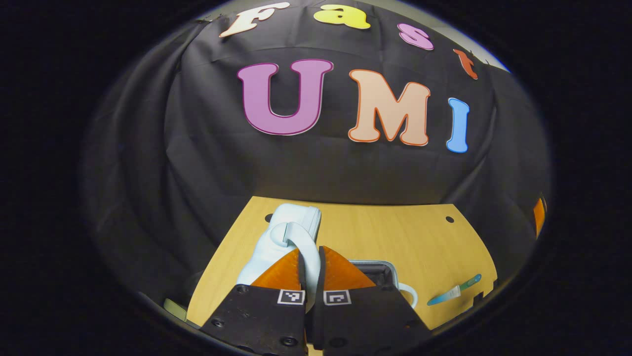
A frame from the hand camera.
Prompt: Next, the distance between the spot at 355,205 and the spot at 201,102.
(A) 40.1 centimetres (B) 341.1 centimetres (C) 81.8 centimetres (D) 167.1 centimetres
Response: C

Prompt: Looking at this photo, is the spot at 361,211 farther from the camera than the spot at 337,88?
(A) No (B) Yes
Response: B

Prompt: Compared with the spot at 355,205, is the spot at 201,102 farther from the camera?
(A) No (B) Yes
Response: A

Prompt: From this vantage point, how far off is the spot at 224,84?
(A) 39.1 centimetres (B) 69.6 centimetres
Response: A

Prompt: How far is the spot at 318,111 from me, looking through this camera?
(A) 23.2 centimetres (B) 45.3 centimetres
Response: B

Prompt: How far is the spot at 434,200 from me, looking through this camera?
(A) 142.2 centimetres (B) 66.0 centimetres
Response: B

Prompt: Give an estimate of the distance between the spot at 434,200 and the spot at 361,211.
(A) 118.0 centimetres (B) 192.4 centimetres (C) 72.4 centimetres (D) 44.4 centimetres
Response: D

